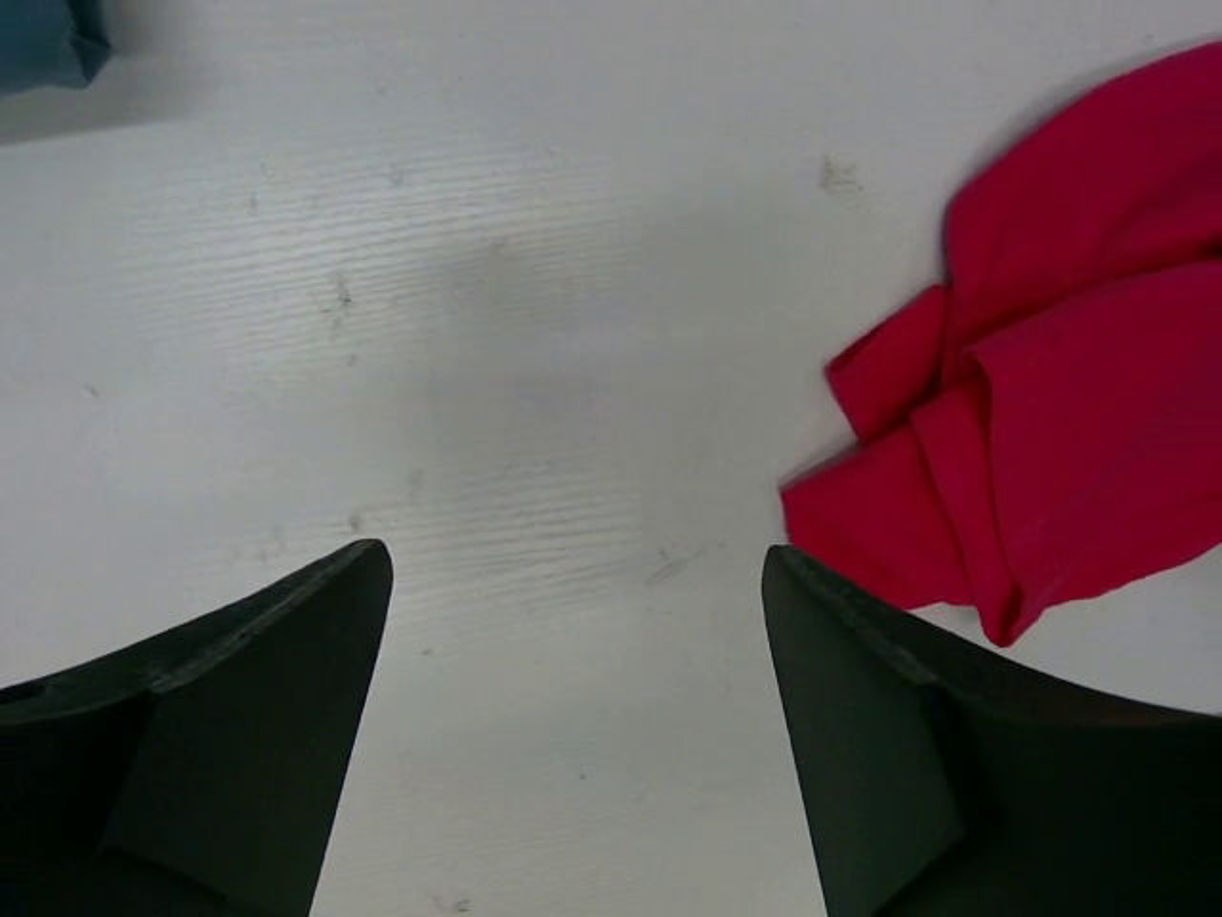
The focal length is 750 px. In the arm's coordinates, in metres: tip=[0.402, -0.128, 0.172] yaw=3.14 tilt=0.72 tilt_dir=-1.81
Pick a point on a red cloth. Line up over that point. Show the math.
Red cloth: pixel (1033, 409)
Going straight down, the gripper lands at: (513, 442)
Error right in the picture ≈ 0.181 m
Error up in the picture ≈ 0.016 m
Picture right, in the arm's axes = (cos(yaw), sin(yaw)) = (cos(3.14), sin(3.14)) = (-1.000, 0.002)
Picture up, in the arm's axes = (-sin(yaw), cos(yaw)) = (-0.002, -1.000)
Move = error right × picture right + error up × picture up = 0.181 × (-1.000, 0.002) + 0.016 × (-0.002, -1.000) = (-0.181, -0.016) m
Target = tip + move = (0.402, -0.128) + (-0.181, -0.016) = (0.221, -0.144) m
Distance to move = √((-0.181)² + (-0.016)²) = 0.182 m
Lined up to begin with (within 0.02 m)? 0.182 ≥ 0.02, so no
